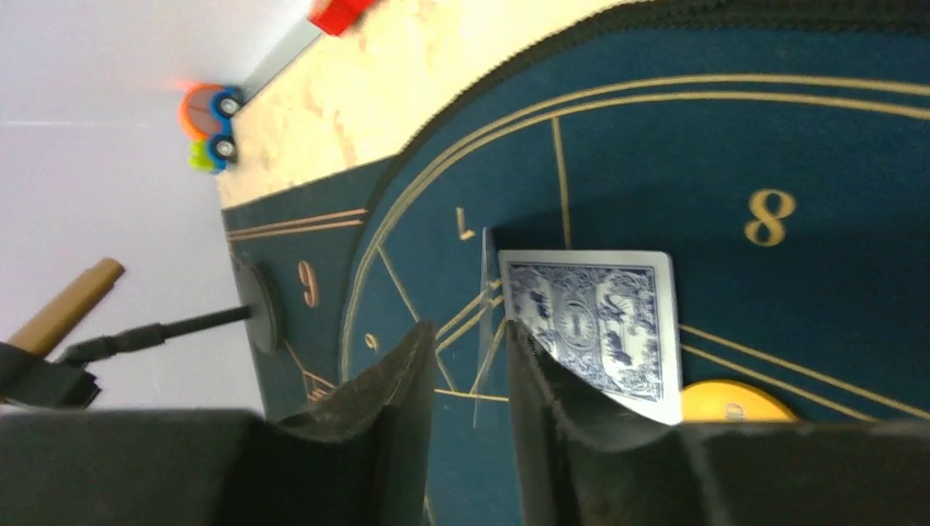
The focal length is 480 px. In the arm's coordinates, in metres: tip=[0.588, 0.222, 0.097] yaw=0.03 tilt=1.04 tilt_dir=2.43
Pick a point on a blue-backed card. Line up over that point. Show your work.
Blue-backed card: at (589, 296)
Going straight down, the gripper lands at: (598, 315)
Gap right in the picture ≈ -0.005 m
Gap up in the picture ≈ 0.006 m
Picture right, in the arm's axes = (cos(yaw), sin(yaw)) = (cos(0.03), sin(0.03)) = (1.000, 0.030)
Picture up, in the arm's axes = (-sin(yaw), cos(yaw)) = (-0.030, 1.000)
Move = gap right × picture right + gap up × picture up = -0.005 × (1.000, 0.030) + 0.006 × (-0.030, 1.000) = (-0.005, 0.006) m
Target = tip + move = (0.588, 0.222) + (-0.005, 0.006) = (0.583, 0.228) m
Length of the move = √((-0.005)² + 0.006²) = 0.008 m
Lined up before the move (within 0.02 m)? 0.008 < 0.02, so yes
